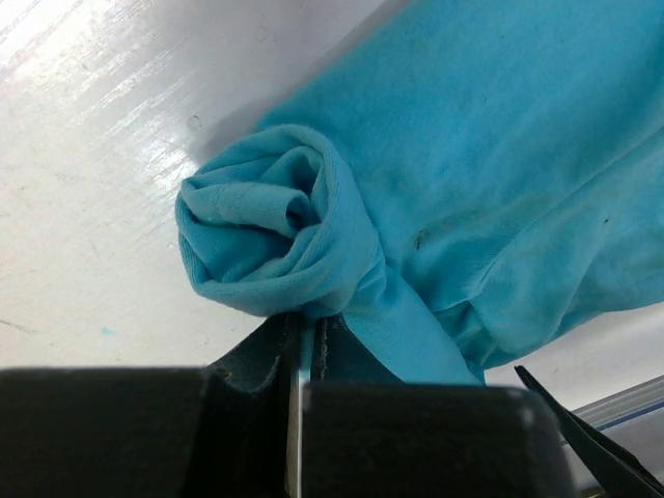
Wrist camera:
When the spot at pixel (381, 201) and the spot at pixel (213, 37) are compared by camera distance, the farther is the spot at pixel (381, 201).
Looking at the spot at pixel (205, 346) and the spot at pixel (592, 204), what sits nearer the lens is the spot at pixel (592, 204).
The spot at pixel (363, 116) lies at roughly 0.122 meters from the camera.
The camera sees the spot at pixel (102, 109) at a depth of 0.110 meters.
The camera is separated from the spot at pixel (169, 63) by 0.106 meters.
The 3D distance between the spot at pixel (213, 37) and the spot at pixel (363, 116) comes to 0.047 meters.
